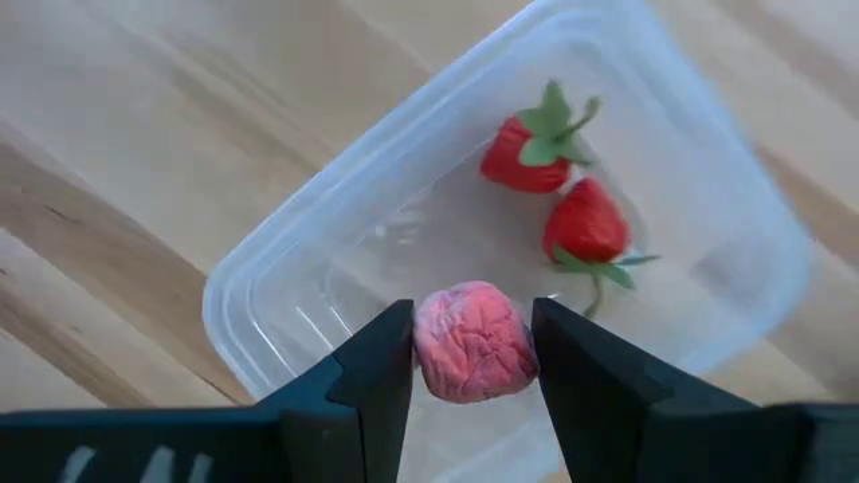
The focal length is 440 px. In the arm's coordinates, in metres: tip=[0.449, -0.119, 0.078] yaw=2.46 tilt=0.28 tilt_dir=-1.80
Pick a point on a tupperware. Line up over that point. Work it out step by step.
Tupperware: pixel (397, 227)
Spot straight below the gripper: (475, 319)
Error right in the image ≈ -0.036 m
Error up in the image ≈ 0.017 m
Image right, in the arm's axes = (cos(yaw), sin(yaw)) = (cos(2.46), sin(2.46)) = (-0.777, 0.630)
Image up, in the arm's axes = (-sin(yaw), cos(yaw)) = (-0.630, -0.777)
Move = error right · image right + error up · image up = -0.036 · (-0.777, 0.630) + 0.017 · (-0.630, -0.777) = (0.017, -0.036) m
Target = tip + move = (0.449, -0.119) + (0.017, -0.036) = (0.466, -0.155) m
Length of the move = √(0.017² + (-0.036)²) = 0.040 m
Lined up before the move (within 0.02 m)? 0.040 ≥ 0.02, so no
